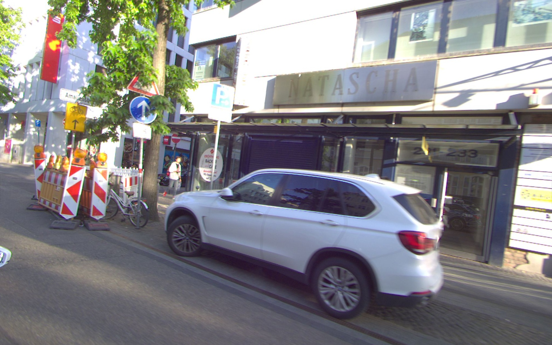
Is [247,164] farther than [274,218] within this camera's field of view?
Yes

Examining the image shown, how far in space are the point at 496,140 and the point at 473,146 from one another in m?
2.16

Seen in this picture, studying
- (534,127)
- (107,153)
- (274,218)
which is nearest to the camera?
(274,218)

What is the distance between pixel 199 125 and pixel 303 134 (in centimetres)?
407

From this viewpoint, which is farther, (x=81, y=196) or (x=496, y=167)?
(x=496, y=167)

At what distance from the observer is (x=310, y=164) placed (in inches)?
386

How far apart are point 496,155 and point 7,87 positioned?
34.0 meters

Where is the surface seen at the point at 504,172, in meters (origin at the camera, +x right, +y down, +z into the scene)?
(5.51, -0.19, 6.87)

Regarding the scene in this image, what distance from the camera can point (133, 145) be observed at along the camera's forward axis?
68.3 ft

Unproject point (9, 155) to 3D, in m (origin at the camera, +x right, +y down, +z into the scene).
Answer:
(-19.98, -1.74, 21.13)

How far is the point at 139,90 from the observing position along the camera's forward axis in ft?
21.0

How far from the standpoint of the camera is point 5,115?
25168 millimetres

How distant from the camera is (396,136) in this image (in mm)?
7691

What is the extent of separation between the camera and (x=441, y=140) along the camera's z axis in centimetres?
766

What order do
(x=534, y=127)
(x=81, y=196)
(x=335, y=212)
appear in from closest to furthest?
(x=335, y=212)
(x=81, y=196)
(x=534, y=127)

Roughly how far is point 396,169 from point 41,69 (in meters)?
22.0

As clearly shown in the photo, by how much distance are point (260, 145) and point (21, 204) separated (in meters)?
7.38

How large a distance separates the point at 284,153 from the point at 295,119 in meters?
1.27

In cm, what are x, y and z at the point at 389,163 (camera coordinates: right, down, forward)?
(327, -47, 828)

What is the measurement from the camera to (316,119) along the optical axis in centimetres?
971

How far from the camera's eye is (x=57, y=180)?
20.9 ft

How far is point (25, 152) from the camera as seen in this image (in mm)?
21380

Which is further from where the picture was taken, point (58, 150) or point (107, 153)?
point (107, 153)
